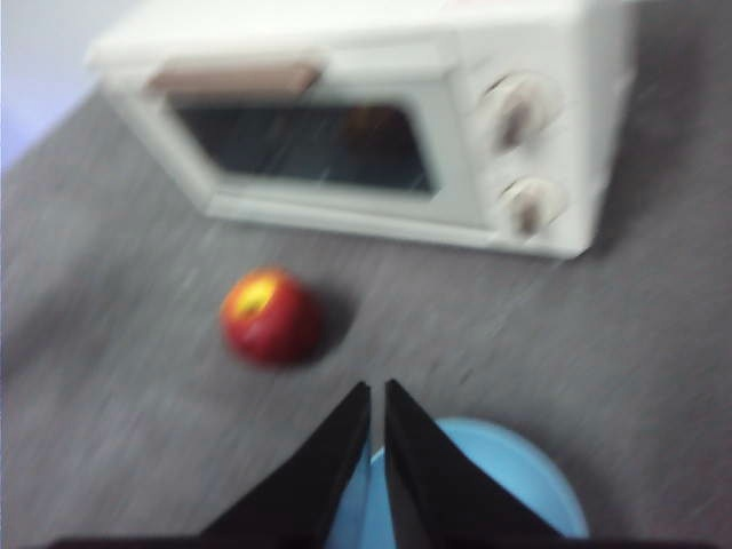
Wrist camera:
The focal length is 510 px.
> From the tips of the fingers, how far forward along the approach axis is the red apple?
22.3 cm
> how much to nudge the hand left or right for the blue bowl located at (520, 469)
7.7 cm to the right
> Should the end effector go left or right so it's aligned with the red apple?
left
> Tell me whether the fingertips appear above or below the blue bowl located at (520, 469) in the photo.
above
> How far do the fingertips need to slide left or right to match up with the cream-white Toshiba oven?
0.6 cm to the left
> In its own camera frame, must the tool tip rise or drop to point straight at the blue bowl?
down
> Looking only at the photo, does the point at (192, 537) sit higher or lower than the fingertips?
lower
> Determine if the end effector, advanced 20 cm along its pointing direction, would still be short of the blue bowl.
no
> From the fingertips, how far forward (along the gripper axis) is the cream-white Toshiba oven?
25.5 cm
